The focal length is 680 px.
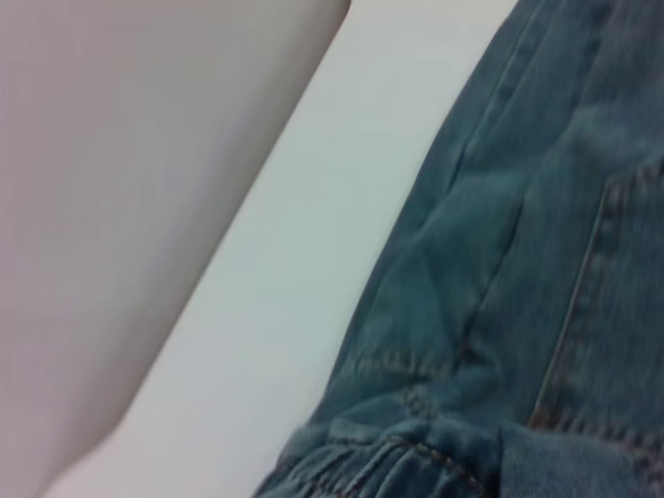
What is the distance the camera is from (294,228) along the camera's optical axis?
409 millimetres

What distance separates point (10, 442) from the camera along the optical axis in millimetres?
358

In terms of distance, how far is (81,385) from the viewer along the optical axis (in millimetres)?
386

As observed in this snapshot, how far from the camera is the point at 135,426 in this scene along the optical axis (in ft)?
1.26

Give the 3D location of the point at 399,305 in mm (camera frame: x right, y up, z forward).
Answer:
(33, -28, 336)

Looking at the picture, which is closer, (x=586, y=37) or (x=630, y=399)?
(x=630, y=399)

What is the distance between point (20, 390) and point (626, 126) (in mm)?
328

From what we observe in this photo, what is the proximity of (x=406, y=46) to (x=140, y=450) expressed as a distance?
0.29 metres

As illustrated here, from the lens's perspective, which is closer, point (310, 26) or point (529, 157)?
point (529, 157)

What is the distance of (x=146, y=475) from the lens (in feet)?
1.20

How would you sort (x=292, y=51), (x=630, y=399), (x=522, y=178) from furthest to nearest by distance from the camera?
(x=292, y=51)
(x=522, y=178)
(x=630, y=399)

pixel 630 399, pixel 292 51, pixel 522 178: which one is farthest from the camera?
pixel 292 51

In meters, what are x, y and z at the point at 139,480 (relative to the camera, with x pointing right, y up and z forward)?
(-0.103, -0.125, 0.366)

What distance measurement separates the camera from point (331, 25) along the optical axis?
1.602ft

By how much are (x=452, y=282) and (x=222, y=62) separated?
19.7cm

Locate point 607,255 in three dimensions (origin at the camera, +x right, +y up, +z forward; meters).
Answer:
(0.115, -0.003, 0.291)

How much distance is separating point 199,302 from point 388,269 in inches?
4.86

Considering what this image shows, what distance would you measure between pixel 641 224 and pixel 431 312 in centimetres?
9.6

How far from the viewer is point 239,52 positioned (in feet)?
1.38

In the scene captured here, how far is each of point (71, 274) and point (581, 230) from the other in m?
0.25

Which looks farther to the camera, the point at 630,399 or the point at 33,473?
the point at 33,473

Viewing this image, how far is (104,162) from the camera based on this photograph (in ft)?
1.17

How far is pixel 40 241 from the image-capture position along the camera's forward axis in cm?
33.7
